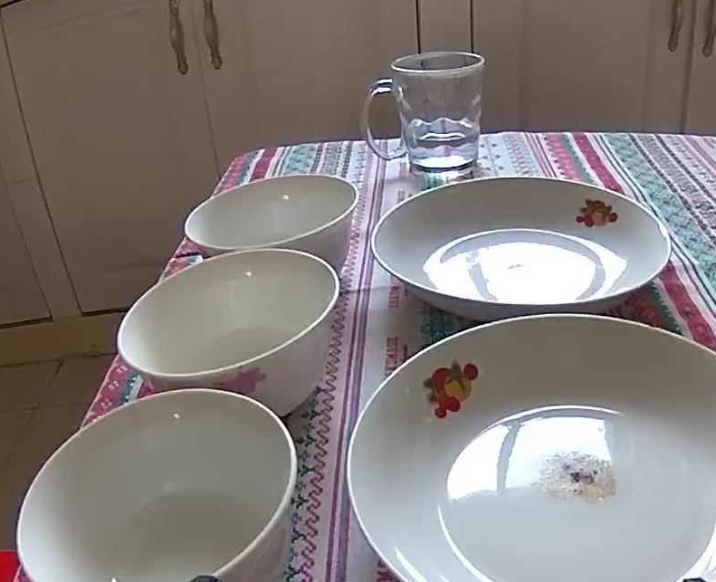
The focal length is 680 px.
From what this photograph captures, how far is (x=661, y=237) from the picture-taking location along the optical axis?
1.259 ft

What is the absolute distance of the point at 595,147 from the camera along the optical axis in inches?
24.25

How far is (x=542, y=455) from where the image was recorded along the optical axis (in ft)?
0.90

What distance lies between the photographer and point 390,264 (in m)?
0.40

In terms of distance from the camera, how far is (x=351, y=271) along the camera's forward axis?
449 millimetres

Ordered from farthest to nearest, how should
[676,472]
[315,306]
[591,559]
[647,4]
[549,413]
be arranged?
1. [647,4]
2. [315,306]
3. [549,413]
4. [676,472]
5. [591,559]

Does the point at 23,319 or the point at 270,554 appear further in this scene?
the point at 23,319

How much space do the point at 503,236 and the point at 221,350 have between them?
8.25 inches

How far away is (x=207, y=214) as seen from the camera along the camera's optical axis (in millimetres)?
443

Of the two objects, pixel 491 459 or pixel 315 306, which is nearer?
pixel 491 459

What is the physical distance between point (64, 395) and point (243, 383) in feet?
3.95

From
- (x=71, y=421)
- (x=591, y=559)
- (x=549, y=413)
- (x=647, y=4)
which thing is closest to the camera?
(x=591, y=559)

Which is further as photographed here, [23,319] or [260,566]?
[23,319]

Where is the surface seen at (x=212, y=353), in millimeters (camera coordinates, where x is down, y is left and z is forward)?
(32, 79, 359)

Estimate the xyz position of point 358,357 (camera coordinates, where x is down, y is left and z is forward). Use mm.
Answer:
(36, 0, 366)

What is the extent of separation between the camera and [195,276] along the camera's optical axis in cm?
36.6

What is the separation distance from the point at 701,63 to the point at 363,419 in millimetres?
1073

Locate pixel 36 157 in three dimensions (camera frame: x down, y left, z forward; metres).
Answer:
(-0.283, 0.629, 1.205)

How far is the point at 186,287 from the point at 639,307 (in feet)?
0.85

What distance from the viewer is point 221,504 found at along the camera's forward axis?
0.856ft

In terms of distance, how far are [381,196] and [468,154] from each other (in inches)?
3.52

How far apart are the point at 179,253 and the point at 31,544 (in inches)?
12.60

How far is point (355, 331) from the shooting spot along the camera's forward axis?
387 millimetres
